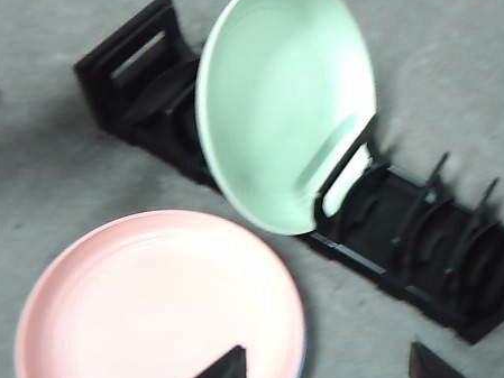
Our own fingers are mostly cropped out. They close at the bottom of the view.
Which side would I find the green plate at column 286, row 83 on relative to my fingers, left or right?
left
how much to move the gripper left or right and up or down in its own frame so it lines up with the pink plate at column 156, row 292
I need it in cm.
14.1 cm left, 12.0 cm down
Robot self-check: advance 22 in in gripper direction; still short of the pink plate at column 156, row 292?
no
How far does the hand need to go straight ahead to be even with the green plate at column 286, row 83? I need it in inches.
13.2 in
